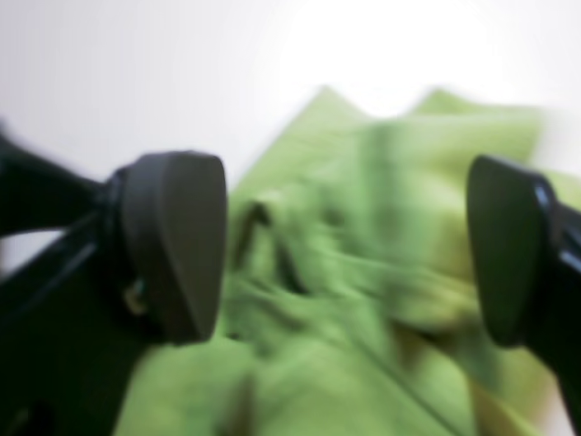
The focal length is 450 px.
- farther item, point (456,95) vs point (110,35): point (110,35)
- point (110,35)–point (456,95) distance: 21 centimetres
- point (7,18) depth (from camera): 31 centimetres
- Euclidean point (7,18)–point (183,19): 12 centimetres
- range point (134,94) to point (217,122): 5 centimetres
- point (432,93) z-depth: 24 centimetres
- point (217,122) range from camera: 26 centimetres
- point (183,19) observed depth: 29 centimetres
